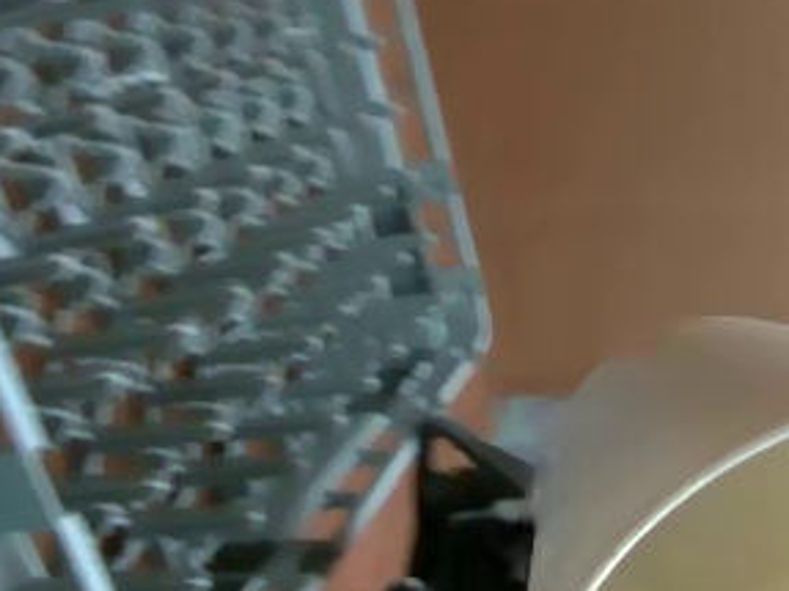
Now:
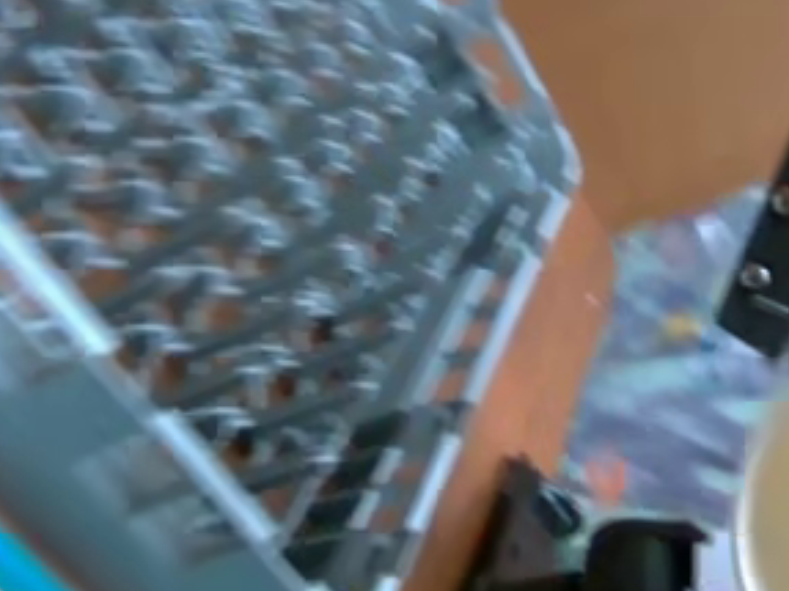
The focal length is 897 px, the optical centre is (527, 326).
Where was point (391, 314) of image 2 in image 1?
[287, 446]
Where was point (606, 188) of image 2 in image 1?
[505, 360]
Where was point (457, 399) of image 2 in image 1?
[330, 541]
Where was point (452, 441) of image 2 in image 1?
[316, 583]
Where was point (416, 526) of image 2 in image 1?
out of view
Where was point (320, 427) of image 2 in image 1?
[194, 543]
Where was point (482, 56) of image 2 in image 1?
[429, 220]
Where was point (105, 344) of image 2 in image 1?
[37, 438]
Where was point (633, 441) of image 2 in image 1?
out of view
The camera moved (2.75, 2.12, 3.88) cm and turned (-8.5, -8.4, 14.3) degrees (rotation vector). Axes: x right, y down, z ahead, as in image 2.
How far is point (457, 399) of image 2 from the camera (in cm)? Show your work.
Same point in image 1: (330, 541)
Lens distortion: small
Without the rotation = (330, 541) rotated by (8.5, 8.4, -14.3) degrees = (507, 427)
Shift in x = 507 − 457 = 50 px
Pixels from centre = 507 − 527 = -20 px
Depth = (focal length × move right − pixels from centre × move ahead) ÷ shift = (897 × 2.75 − (-20) × 3.88) ÷ 50 = (2466.75 − (-77.6)) ÷ 50 = 2544.35 ÷ 50 = 50.9 cm
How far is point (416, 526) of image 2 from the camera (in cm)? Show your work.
Same point in image 1: out of view, so can't triangulate
Estimated depth ≈ 42.3 cm
